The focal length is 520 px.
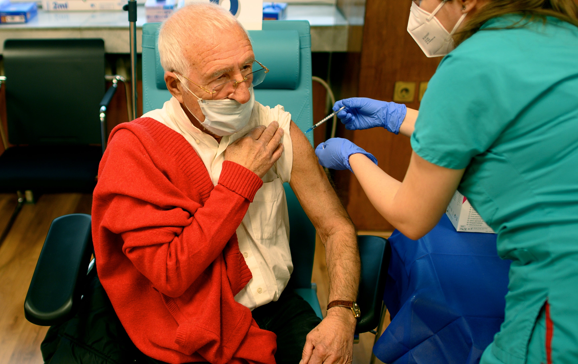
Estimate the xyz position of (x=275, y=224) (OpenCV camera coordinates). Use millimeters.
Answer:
(-35, 113, 1389)

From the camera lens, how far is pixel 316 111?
305 centimetres

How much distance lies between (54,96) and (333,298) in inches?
71.1

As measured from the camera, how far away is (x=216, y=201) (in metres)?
1.18

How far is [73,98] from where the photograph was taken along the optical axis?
247 centimetres

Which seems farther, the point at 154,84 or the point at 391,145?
the point at 391,145

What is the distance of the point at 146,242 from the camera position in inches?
44.8

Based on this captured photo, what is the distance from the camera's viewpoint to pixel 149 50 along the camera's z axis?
1732mm

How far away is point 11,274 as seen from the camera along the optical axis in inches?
93.3

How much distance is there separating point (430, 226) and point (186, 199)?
558 mm

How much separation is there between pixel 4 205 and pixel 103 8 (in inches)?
49.0

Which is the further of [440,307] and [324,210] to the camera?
[324,210]

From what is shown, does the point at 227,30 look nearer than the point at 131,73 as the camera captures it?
Yes

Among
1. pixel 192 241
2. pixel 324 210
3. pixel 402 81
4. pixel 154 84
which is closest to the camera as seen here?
pixel 192 241

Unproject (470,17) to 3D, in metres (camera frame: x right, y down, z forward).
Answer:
(0.35, -0.32, 1.00)

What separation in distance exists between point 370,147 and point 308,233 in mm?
1063

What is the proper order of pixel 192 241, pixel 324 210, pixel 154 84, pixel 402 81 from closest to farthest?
pixel 192 241
pixel 324 210
pixel 154 84
pixel 402 81

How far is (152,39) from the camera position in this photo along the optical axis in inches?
68.7

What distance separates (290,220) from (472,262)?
0.54m

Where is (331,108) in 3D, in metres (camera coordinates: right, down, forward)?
(0.22, -0.37, 2.64)

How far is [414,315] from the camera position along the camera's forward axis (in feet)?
4.04

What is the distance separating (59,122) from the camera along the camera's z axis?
2480mm

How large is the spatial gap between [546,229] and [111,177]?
89 centimetres
